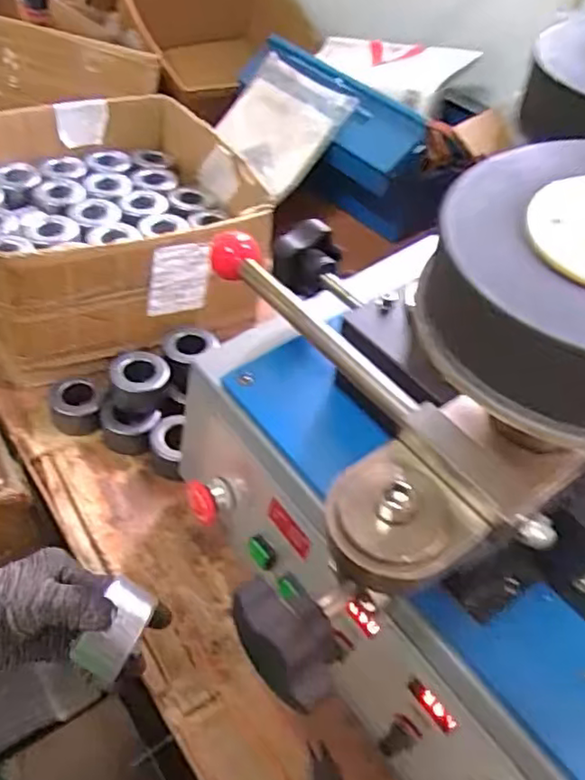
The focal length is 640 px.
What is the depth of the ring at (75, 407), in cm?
69.0
